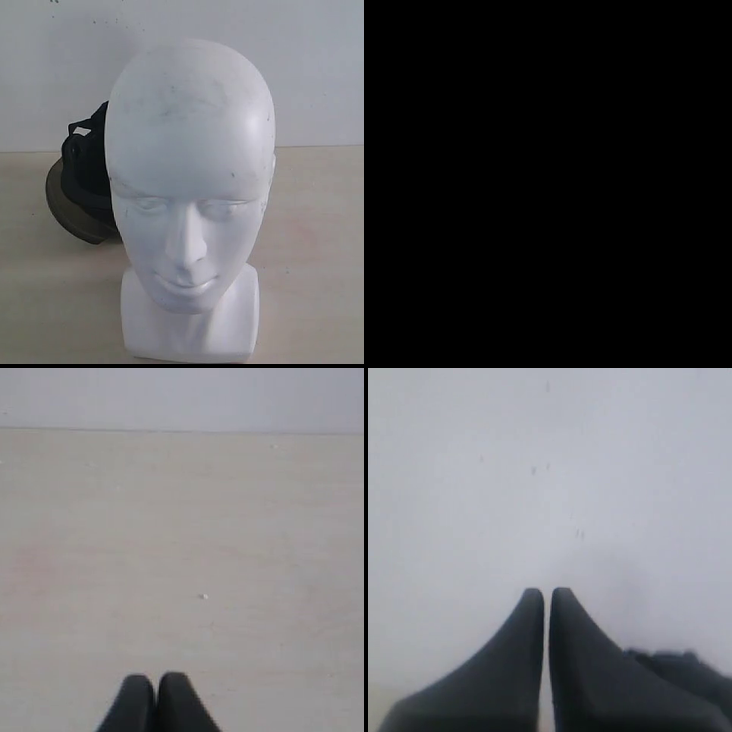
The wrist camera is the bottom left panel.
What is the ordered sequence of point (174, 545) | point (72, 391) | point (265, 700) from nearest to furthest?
point (265, 700)
point (174, 545)
point (72, 391)

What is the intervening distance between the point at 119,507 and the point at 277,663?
0.23 m

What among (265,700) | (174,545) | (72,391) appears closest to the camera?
(265,700)

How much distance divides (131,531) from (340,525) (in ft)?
0.62

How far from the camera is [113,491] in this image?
1.835 feet

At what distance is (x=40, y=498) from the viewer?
541 mm

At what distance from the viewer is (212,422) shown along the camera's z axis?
2.239 ft

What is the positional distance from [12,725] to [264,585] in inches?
8.40

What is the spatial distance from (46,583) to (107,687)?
11.6 centimetres

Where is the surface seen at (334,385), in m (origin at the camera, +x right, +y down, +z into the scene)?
(0.170, -0.184, 0.666)

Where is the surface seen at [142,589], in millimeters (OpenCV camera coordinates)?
(-30, 30, 432)

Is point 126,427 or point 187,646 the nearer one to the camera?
point 187,646

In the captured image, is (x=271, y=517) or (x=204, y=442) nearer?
(x=271, y=517)

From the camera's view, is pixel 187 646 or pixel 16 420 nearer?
pixel 187 646

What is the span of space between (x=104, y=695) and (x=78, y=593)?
101 millimetres

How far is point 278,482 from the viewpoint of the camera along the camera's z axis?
0.59 metres

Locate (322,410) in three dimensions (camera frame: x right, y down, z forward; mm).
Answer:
(161, -160, 682)

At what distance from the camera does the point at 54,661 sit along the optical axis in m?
0.37

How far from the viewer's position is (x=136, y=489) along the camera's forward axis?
56.4 cm

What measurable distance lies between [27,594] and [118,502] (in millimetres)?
154

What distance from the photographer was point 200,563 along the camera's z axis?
467 millimetres

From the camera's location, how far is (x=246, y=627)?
40.4cm

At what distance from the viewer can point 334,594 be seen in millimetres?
441
